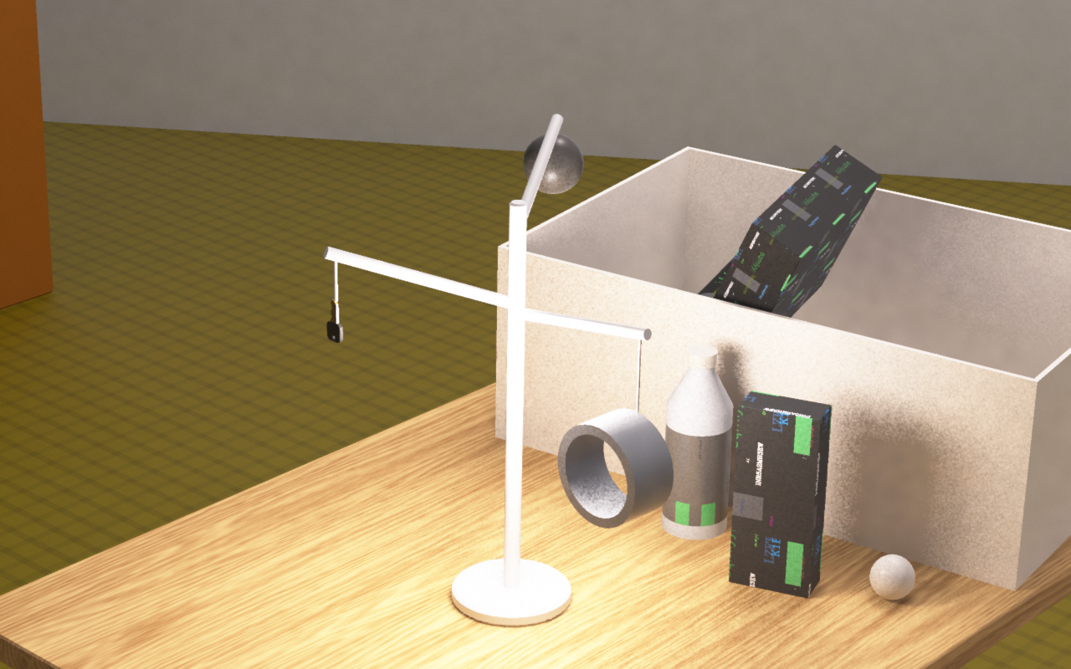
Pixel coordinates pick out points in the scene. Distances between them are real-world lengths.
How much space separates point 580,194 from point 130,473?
1537 millimetres

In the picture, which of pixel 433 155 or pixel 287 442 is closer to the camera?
pixel 287 442

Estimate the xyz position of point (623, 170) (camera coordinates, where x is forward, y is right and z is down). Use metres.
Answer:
(5.399, 0.189, -0.352)

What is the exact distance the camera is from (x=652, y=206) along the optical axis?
2.888 metres

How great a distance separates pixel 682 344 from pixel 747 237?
142 millimetres

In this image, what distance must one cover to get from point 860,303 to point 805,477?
562mm

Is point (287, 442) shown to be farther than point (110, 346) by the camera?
No

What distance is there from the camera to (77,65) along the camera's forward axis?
219.21 inches

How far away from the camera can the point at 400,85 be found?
17.986 feet

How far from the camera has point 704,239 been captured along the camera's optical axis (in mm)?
2963

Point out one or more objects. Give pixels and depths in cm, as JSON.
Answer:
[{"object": "box", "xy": [779, 493], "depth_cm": 236.8}]

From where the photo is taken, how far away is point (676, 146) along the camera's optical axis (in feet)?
17.878

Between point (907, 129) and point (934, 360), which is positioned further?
point (907, 129)

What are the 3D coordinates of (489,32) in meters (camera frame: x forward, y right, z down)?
(5.408, -0.100, -0.649)

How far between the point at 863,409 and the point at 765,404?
0.139m

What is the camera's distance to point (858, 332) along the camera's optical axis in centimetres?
288.8

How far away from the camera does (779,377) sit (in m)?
2.489

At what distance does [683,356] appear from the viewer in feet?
8.349
